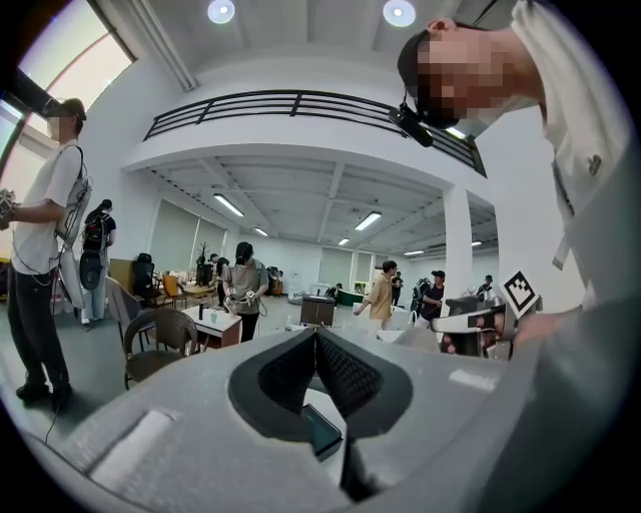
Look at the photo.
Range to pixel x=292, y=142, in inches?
56.0 in

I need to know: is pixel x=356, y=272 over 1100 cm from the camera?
nope

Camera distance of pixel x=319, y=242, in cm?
560.1 cm

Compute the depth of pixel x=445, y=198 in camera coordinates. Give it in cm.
170.5 cm

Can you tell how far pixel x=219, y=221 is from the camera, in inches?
192.3 in

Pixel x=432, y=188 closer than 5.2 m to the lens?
yep

